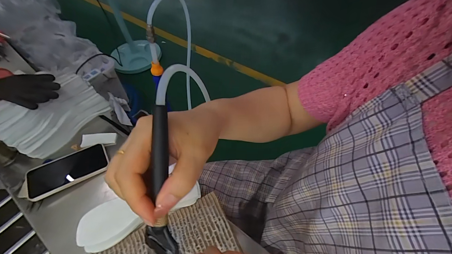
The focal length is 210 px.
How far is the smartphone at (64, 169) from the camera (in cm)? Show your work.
Opposite edges: (20, 192), (106, 153)
True size across the view ≈ 21.6 cm
Size in pixels = √((106 - 20)² + (192 - 153)²) = 94 px
Depth = focal length · true size / size in pixels = 210 · 21.6 / 94 = 48.3 cm
